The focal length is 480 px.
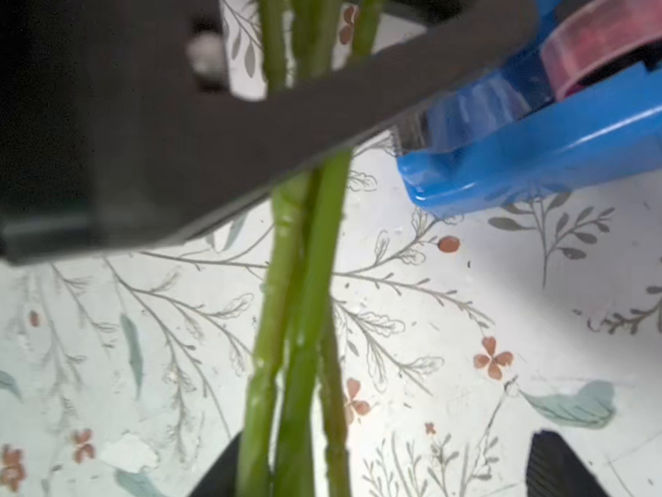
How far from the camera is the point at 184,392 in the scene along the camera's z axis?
0.717ft

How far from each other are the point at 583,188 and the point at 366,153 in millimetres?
80

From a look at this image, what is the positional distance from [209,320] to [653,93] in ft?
0.588

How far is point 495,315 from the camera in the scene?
16.0 centimetres

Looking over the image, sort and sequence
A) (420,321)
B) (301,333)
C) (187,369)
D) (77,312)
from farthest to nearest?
(77,312) > (187,369) > (420,321) > (301,333)

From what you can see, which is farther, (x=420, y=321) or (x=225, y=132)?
(x=420, y=321)

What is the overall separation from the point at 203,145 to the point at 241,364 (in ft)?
0.515

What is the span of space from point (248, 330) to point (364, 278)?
5.5 centimetres

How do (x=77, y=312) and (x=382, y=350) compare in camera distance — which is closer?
(x=382, y=350)

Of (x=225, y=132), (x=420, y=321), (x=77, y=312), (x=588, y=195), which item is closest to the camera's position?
(x=225, y=132)

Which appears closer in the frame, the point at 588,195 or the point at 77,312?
the point at 588,195

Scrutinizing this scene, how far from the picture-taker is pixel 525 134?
0.374ft

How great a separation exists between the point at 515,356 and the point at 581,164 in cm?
6.9

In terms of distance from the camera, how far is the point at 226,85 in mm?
61

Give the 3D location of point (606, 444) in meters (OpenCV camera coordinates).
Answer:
(0.086, 0.056, 0.144)

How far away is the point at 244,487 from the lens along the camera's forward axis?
3.37 inches

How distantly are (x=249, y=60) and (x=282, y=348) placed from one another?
15.7 cm

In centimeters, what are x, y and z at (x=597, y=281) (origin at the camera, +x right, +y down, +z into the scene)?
(8.6, 1.0, 14.5)

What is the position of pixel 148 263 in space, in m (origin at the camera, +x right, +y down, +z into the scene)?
(-0.079, 0.004, 0.230)

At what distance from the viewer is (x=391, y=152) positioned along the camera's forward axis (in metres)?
0.178

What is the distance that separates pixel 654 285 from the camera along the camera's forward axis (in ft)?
0.452

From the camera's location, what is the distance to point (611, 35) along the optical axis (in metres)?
0.098

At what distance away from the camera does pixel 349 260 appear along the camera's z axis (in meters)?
0.185
